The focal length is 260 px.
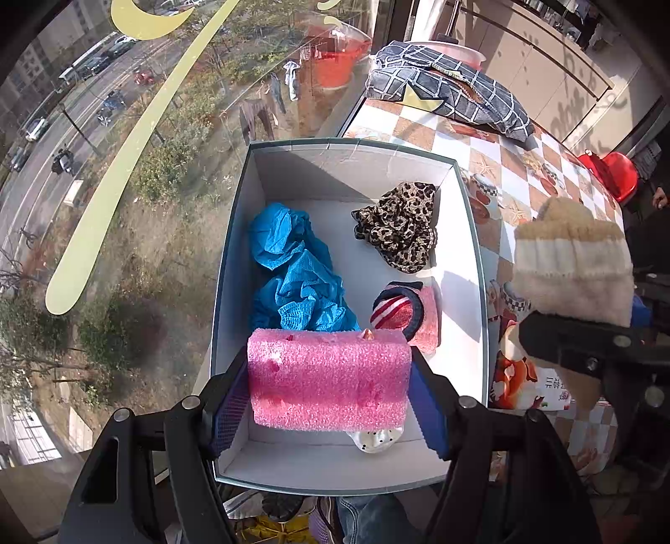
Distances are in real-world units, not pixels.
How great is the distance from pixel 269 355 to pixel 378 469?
156 millimetres

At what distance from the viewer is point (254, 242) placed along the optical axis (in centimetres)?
20.3

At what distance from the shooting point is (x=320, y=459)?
194mm

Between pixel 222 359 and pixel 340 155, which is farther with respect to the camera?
pixel 340 155

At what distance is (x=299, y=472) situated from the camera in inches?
6.43

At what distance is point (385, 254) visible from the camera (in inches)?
10.43

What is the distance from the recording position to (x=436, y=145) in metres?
0.337

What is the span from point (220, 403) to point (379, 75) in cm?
46.3

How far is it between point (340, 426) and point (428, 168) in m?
0.241

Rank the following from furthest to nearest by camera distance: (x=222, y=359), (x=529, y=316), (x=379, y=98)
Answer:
(x=379, y=98) → (x=222, y=359) → (x=529, y=316)

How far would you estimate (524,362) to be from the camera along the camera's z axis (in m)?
0.194

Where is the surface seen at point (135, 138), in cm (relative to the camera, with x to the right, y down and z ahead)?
(-14.7, -11.2, 12.9)

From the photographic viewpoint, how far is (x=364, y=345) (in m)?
0.103

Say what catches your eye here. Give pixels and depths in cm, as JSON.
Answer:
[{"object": "leopard-print cloth", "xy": [400, 224], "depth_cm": 25.0}, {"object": "crumpled blue cloth", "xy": [293, 268], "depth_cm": 19.0}, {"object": "pink striped sock", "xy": [408, 314], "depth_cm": 23.0}, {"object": "pink foam block", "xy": [329, 379], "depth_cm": 10.1}, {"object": "open white box", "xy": [473, 260], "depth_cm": 19.0}]

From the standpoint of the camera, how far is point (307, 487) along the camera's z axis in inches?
5.47

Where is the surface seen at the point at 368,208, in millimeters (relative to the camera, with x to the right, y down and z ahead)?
(44, -85, 273)

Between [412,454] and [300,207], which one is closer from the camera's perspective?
[412,454]

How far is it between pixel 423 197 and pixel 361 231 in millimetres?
76
